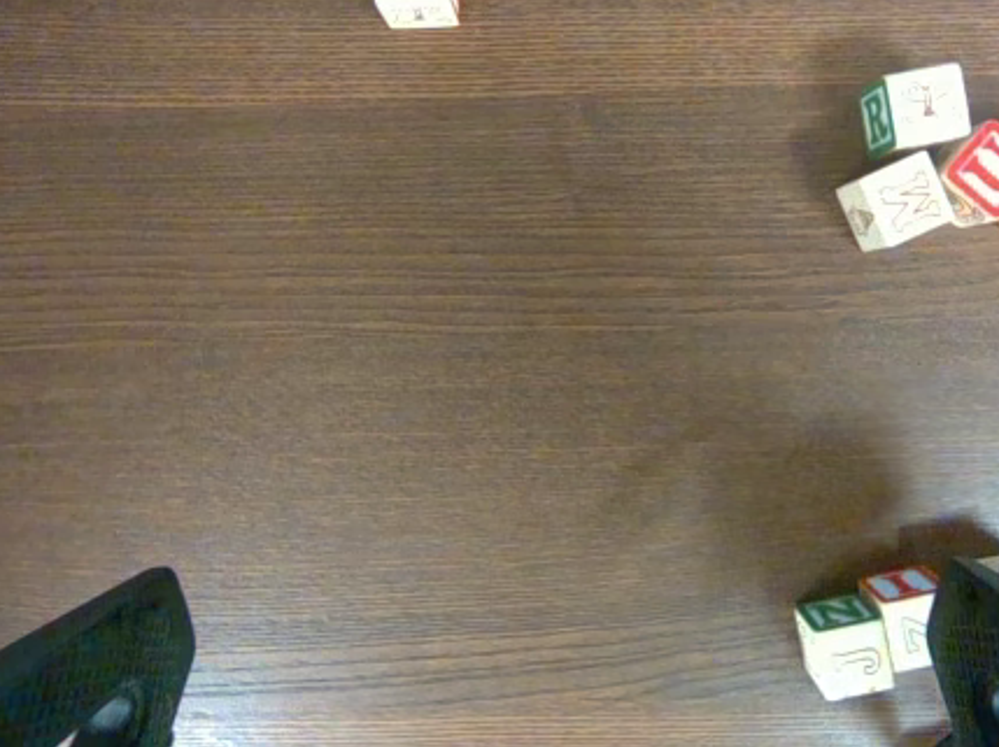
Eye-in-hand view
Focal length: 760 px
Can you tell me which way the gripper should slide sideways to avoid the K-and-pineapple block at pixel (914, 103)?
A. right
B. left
B
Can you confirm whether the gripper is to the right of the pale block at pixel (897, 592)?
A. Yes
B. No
B
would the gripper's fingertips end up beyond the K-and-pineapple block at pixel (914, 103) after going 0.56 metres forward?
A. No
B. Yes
B
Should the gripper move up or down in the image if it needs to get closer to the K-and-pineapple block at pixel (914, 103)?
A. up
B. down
A
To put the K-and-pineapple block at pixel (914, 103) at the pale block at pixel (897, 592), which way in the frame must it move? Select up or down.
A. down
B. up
A
